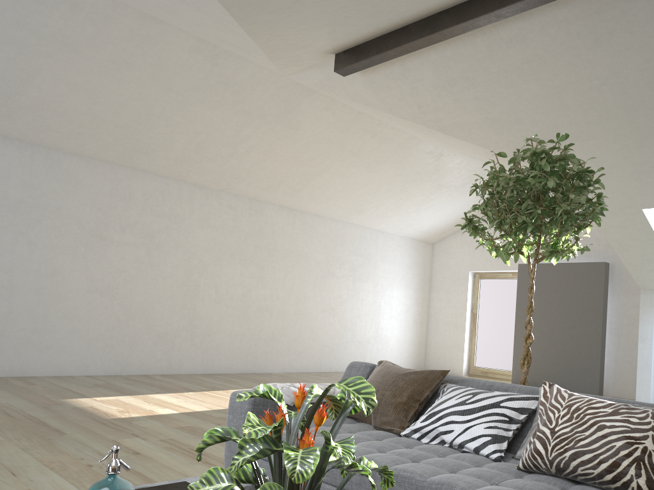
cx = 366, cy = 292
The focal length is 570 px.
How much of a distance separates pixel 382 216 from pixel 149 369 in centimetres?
498

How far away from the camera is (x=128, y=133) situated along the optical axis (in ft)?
22.7

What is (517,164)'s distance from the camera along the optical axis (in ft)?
10.3

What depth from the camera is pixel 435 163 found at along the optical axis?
9.12 m

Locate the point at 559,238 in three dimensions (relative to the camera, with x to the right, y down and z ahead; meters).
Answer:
(0.99, -0.27, 2.89)

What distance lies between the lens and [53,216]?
693 cm

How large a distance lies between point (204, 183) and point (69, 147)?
188 cm

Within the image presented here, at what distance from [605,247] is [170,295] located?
23.6ft

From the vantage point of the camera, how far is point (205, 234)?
8.43 metres

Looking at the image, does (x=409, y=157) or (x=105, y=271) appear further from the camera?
(x=409, y=157)

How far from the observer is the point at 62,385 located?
6230mm

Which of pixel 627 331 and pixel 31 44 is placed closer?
pixel 31 44

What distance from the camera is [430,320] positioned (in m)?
12.3

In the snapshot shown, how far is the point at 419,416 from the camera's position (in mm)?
2892

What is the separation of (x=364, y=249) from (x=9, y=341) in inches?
240

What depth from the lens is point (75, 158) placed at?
23.3 feet

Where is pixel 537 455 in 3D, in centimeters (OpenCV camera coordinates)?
(63, 60, 208)

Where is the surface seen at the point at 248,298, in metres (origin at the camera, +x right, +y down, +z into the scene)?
(-1.87, 0.10, 8.99)

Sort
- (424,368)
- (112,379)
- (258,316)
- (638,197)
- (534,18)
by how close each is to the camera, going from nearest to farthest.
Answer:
(534,18) < (638,197) < (112,379) < (258,316) < (424,368)

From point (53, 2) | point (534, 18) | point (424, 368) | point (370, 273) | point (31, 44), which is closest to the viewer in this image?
point (534, 18)

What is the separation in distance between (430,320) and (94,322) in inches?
276

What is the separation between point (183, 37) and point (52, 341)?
3945 millimetres

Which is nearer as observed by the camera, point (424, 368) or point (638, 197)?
point (638, 197)
